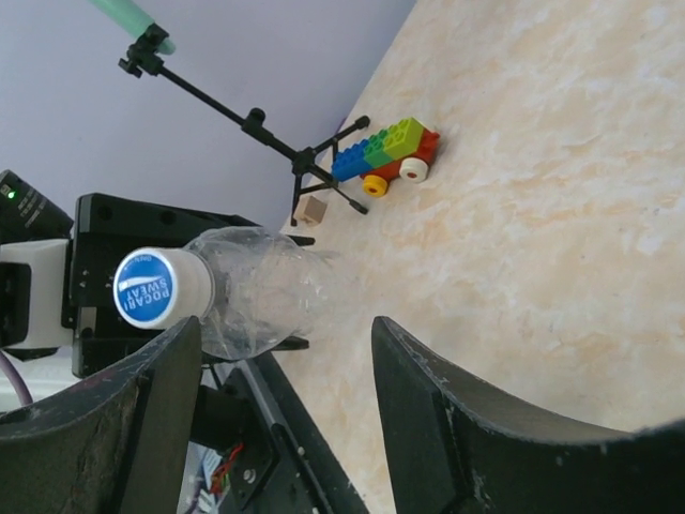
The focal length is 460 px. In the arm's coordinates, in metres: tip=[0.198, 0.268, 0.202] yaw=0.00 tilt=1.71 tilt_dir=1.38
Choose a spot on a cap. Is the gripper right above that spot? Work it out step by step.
Cap: pixel (162, 277)
Going straight down, the gripper lands at: (603, 501)
Offset right in the image ≈ -0.027 m
Offset up in the image ≈ 0.022 m
Image right, in the arm's axes = (cos(yaw), sin(yaw)) = (cos(0.00), sin(0.00)) = (1.000, 0.000)
Image up, in the arm's axes = (-sin(yaw), cos(yaw)) = (0.000, 1.000)
Move = offset right · image right + offset up · image up = -0.027 · (1.000, 0.000) + 0.022 · (0.000, 1.000) = (-0.027, 0.022) m
Target = tip + move = (0.198, 0.268) + (-0.027, 0.022) = (0.171, 0.290) m
Distance to move = √((-0.027)² + 0.022²) = 0.035 m
Lined up (within 0.02 m)? 0.035 ≥ 0.02, so no
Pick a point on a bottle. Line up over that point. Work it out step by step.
Bottle: pixel (241, 278)
Going straight down, the gripper lands at: (603, 501)
Offset right in the image ≈ -0.030 m
Offset up in the image ≈ 0.050 m
Image right, in the arm's axes = (cos(yaw), sin(yaw)) = (cos(0.00), sin(0.00)) = (1.000, 0.000)
Image up, in the arm's axes = (-sin(yaw), cos(yaw)) = (0.000, 1.000)
Move = offset right · image right + offset up · image up = -0.030 · (1.000, 0.000) + 0.050 · (0.000, 1.000) = (-0.030, 0.050) m
Target = tip + move = (0.198, 0.268) + (-0.030, 0.050) = (0.168, 0.318) m
Distance to move = √((-0.030)² + 0.050²) = 0.058 m
Lined up to begin with (within 0.02 m)? 0.058 ≥ 0.02, so no
